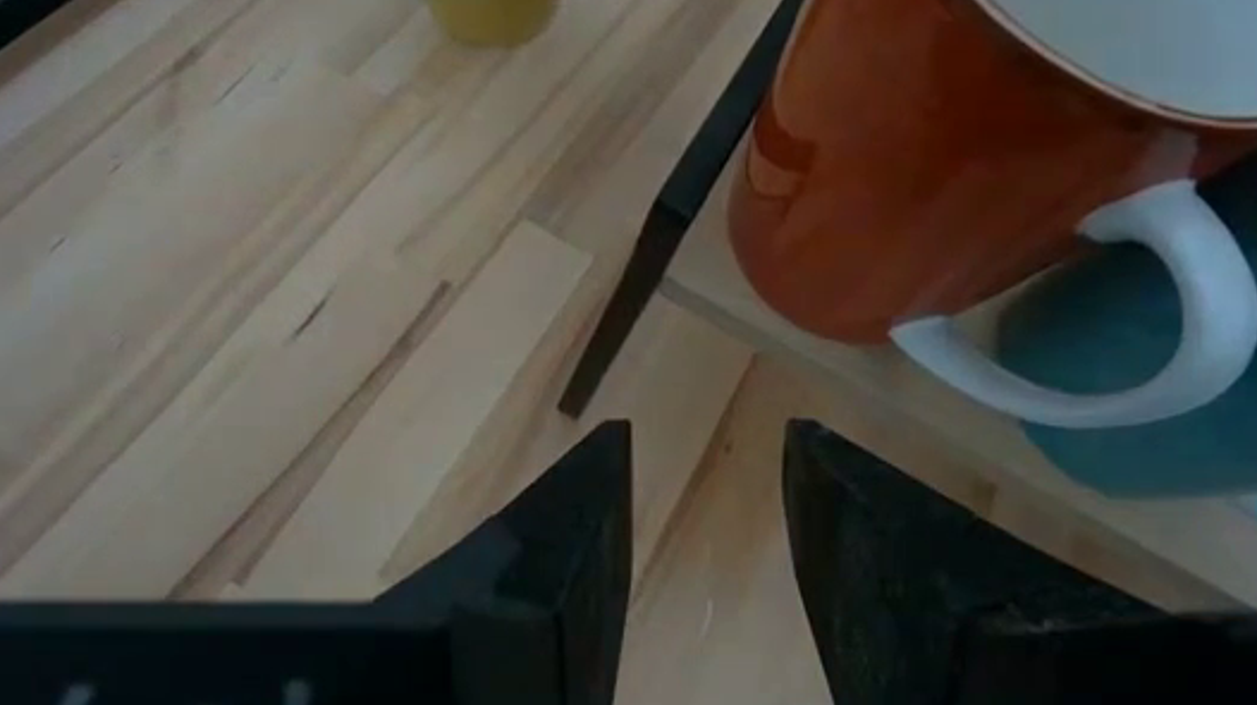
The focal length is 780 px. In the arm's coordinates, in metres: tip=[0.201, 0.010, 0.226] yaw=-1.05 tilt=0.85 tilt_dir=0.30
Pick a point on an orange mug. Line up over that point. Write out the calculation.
Orange mug: at (1026, 106)
Spot straight below the gripper: (538, 634)
Offset right in the picture ≈ 0.046 m
Offset up in the picture ≈ 0.054 m
Picture right, in the arm's axes = (cos(yaw), sin(yaw)) = (cos(-1.05), sin(-1.05)) = (0.498, -0.867)
Picture up, in the arm's axes = (-sin(yaw), cos(yaw)) = (0.867, 0.498)
Move = offset right * picture right + offset up * picture up = 0.046 * (0.498, -0.867) + 0.054 * (0.867, 0.498) = (0.070, -0.013) m
Goal = tip + move = (0.201, 0.010) + (0.070, -0.013) = (0.271, -0.003) m
Distance to move = sqrt(0.070^2 + (-0.013)^2) = 0.071 m
Lined up already (within 0.02 m)? 0.071 >= 0.02, so no
